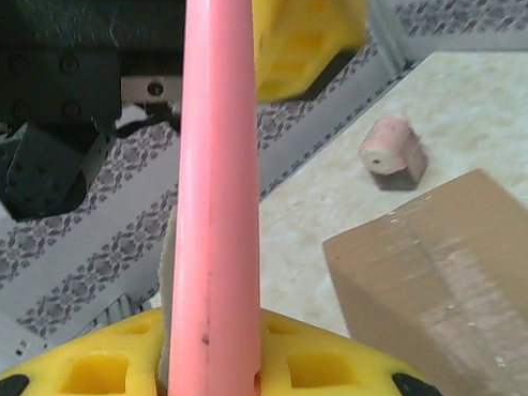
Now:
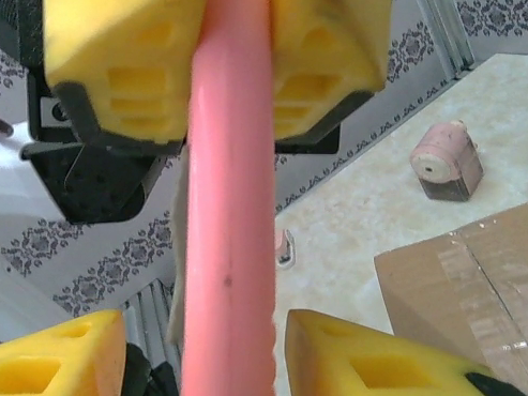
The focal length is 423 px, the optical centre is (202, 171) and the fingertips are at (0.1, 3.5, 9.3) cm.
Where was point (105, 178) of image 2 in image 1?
[46, 167]
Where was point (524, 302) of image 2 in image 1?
[455, 268]
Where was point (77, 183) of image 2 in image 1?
[19, 177]
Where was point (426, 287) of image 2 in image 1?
[370, 265]
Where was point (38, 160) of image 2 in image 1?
out of view
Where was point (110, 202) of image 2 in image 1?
[53, 193]
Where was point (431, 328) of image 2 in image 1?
[375, 302]
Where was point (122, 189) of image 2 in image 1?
[63, 178]
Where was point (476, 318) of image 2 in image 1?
[414, 288]
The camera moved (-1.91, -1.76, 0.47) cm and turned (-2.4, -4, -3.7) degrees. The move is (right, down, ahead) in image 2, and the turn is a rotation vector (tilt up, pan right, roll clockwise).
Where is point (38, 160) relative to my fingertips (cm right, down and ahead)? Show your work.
Same point in image 1: out of view, so can't triangulate
Depth by eye ≈ 24.7 cm
Right of the camera = (x - centre x) * depth / focal length = (38 - 202) * 24.7 / 423 = -9.6 cm
Down from the camera = (y - centre y) * depth / focal length = (160 - 171) * 24.7 / 423 = -0.6 cm
From the fingertips = (right, down, depth) - fingertips = (-9.6, -0.6, 24.7) - (0.1, 3.5, 9.3) = (-9.7, -4.1, 15.4) cm
Between the fingers? no
